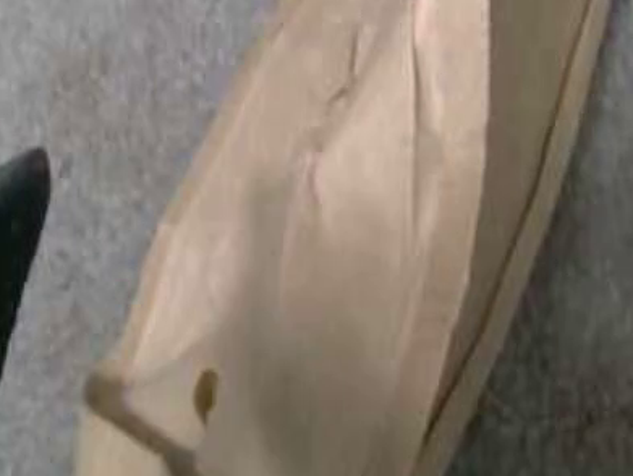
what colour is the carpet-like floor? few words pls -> grey
Is the brown paper scrap at (373, 264) less than 7.7 inches out from the lens? Yes or no? -> Yes
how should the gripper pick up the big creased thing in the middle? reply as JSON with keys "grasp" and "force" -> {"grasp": "pinch a raised edge or fold", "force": "light, it looks thin and could tear"}
How far is point (507, 423) from me, looking through this camera? -> Approximately 6.7 inches
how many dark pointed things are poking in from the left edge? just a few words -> just one
